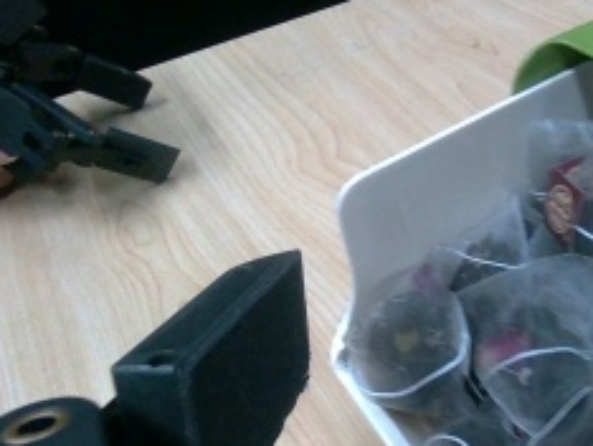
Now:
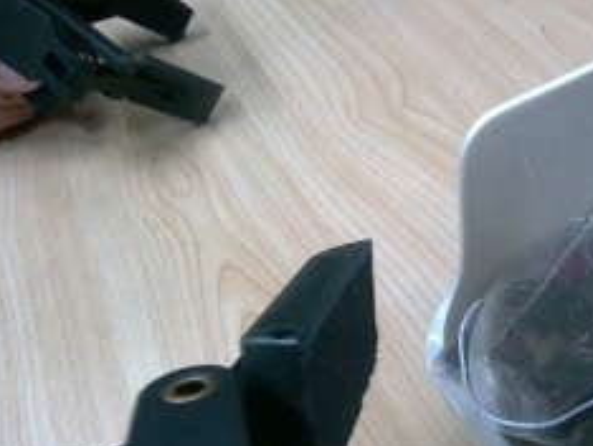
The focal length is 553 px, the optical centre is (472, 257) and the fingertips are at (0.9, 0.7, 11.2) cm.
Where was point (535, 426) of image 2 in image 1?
[396, 395]
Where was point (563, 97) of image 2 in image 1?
[429, 156]
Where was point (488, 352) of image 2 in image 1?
[366, 346]
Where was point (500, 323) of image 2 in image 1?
[376, 325]
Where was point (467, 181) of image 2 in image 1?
[346, 225]
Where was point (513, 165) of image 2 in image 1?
[389, 210]
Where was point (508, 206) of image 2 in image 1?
[386, 241]
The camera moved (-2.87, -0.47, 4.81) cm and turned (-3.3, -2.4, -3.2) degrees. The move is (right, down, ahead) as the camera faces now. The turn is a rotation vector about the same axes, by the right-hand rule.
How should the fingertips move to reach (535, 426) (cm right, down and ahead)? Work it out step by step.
Same point in image 1: (396, 395)
Lens distortion: small
Without the rotation = (396, 395) rotated by (3.3, 2.4, 3.2) degrees = (414, 357)
Parallax in x = 414 - 535 = -121 px
Pixels from centre = 414 - 472 = -58 px
Depth = (focal length · move right - pixels from centre · move ahead) / parallax = (553 · (-2.87) - (-58) · 4.81) / (-121) = (-1587.11 - (-278.98)) / (-121) = -1308.13 / (-121) = 10.8 cm
Right of the camera = (x - centre x) · depth / focal length = (535 - 472) · 10.8 / 553 = 1.2 cm
Down from the camera = (y - centre y) · depth / focal length = (426 - 257) · 10.8 / 553 = 3.3 cm
Offset = (right, down, depth) - fingertips = (1.2, 3.3, 10.8) - (0.9, 0.7, 11.2) = (0.3, 2.6, -0.4) cm
Between the fingers? no
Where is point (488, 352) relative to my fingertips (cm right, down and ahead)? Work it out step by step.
Same point in image 1: (366, 346)
Lens distortion: small
Without the rotation = (366, 346) rotated by (3.3, 2.4, 3.2) degrees = (387, 308)
Parallax in x = 387 - 488 = -101 px
Pixels from centre = 387 - 472 = -85 px
Depth = (focal length · move right - pixels from centre · move ahead) / parallax = (553 · (-2.87) - (-85) · 4.81) / (-101) = (-1587.11 - (-408.85)) / (-101) = -1178.26 / (-101) = 11.7 cm
Right of the camera = (x - centre x) · depth / focal length = (488 - 472) · 11.7 / 553 = 0.3 cm
Down from the camera = (y - centre y) · depth / focal length = (352 - 257) · 11.7 / 553 = 2.0 cm
Offset = (right, down, depth) - fingertips = (0.3, 2.0, 11.7) - (0.9, 0.7, 11.2) = (-0.6, 1.3, 0.5) cm
Between the fingers? maybe
